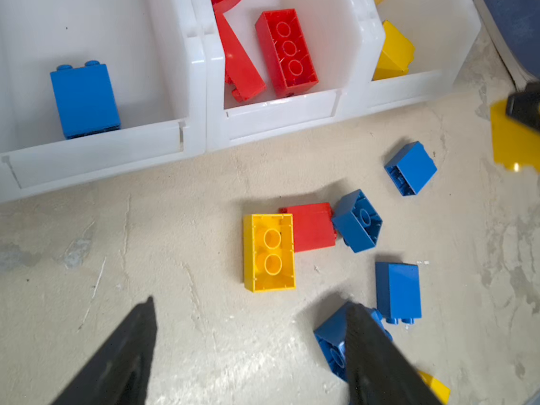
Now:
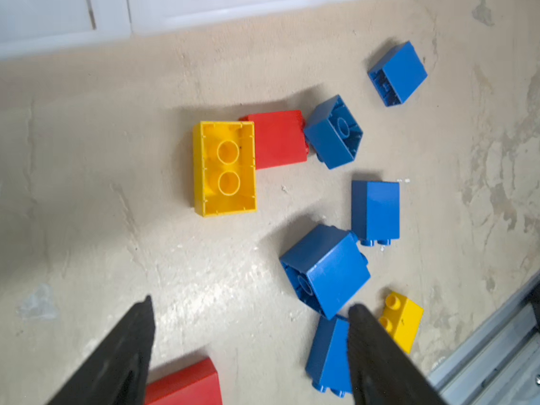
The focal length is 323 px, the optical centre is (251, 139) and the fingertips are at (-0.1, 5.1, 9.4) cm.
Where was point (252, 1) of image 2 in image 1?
[291, 123]
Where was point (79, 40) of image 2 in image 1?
[171, 158]
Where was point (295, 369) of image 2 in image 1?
out of view
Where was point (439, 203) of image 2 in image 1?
[459, 285]
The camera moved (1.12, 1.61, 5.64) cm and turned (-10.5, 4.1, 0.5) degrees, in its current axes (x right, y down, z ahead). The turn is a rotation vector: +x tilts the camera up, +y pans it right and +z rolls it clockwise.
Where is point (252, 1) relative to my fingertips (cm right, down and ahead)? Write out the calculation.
Same point in image 1: (291, 123)
Lens distortion: small, but non-square pixels can throw off triangulation
Depth by eye ≈ 17.6 cm
Right of the camera ≈ 0.1 cm
Down from the camera ≈ -7.0 cm
Offset = (right, down, depth) - fingertips = (0.1, -7.0, 17.6) - (-0.1, 5.1, 9.4) = (0.2, -12.1, 8.2) cm
Is that point where the fingertips would close? no
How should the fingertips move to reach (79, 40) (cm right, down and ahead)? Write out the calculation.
Same point in image 1: (171, 158)
Lens distortion: small
Corrected for the turn = (171, 158) rotated by (10.5, -4.1, -0.5) degrees = (145, 99)
Shift in x = 145 - 79 = 66 px
Pixels from centre = 145 - 251 = -106 px
Depth = (focal length * move right - pixels from centre * move ahead) / shift = (323 * 1.12 - (-106) * 5.64) / 66 = (361.76 - (-597.84)) / 66 = 959.6 / 66 = 14.5 cm
Right of the camera ≈ -7.7 cm
Down from the camera ≈ -4.2 cm
Offset = (right, down, depth) - fingertips = (-7.7, -4.2, 14.5) - (-0.1, 5.1, 9.4) = (-7.6, -9.3, 5.1) cm
Is that point where the fingertips would close? no
